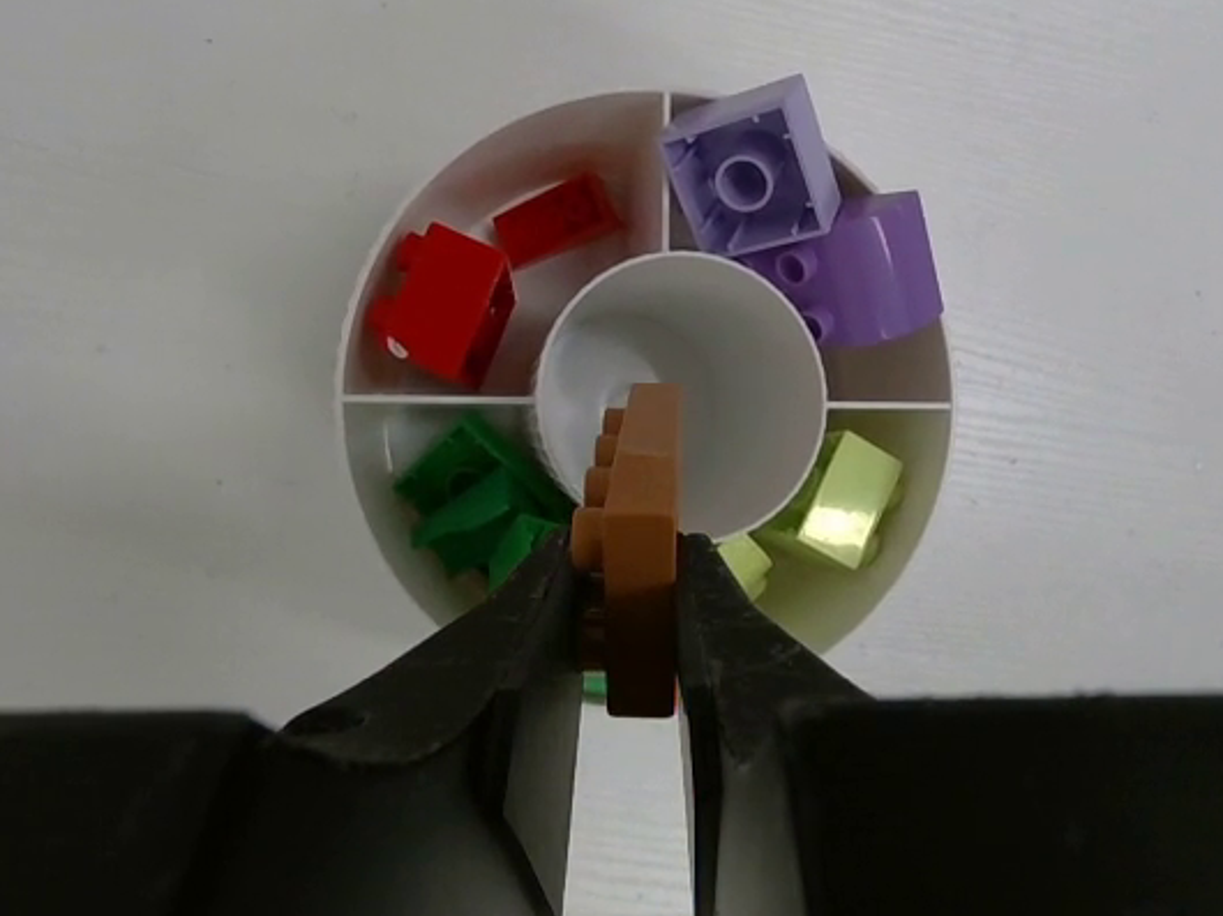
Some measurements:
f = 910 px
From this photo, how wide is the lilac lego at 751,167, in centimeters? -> 3.6 centimeters
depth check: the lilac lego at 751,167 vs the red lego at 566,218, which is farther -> the red lego
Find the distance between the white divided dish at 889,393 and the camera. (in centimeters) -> 23.2 centimeters
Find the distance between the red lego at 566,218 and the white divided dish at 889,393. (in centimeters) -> 10.4 centimeters
